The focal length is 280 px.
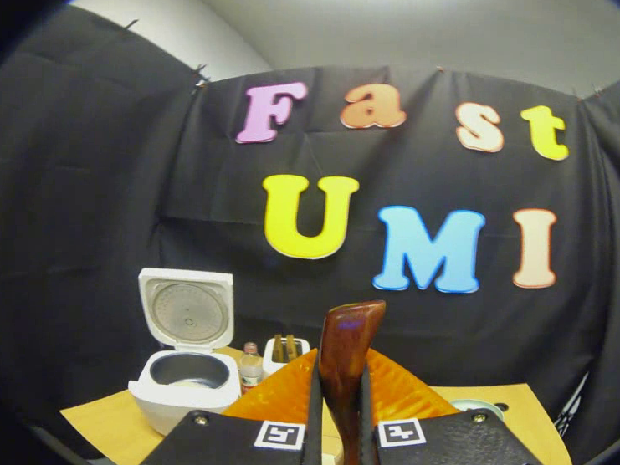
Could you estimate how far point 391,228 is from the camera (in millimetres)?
838

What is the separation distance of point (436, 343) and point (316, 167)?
0.797m

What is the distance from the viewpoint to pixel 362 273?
83.7 cm

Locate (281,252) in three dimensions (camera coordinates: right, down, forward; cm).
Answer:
(-9.7, 7.8, 90.5)

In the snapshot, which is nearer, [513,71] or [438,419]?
[438,419]

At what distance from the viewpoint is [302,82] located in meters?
0.959

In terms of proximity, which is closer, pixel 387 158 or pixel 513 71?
pixel 387 158

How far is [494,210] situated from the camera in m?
0.727

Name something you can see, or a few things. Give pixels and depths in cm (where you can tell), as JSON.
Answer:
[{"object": "rice cooker", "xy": [186, 385]}, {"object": "bowl", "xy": [479, 404], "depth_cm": 49.9}, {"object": "small bottle", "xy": [251, 365], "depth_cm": 58.8}, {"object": "chopstick holder", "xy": [289, 349], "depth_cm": 64.2}, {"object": "table", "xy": [530, 423]}, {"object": "wooden spoon", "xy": [349, 340], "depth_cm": 9.7}]

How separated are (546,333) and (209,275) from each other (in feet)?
3.585

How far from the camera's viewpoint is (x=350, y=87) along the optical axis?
0.904m

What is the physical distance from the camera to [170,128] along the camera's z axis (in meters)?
1.001

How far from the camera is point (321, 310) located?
861mm

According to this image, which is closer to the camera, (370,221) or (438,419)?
(438,419)

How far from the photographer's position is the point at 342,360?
96 millimetres

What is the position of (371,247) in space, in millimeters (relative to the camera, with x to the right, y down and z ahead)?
(196, 56, 836)

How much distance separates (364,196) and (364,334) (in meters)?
0.803

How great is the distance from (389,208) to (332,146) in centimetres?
31.9
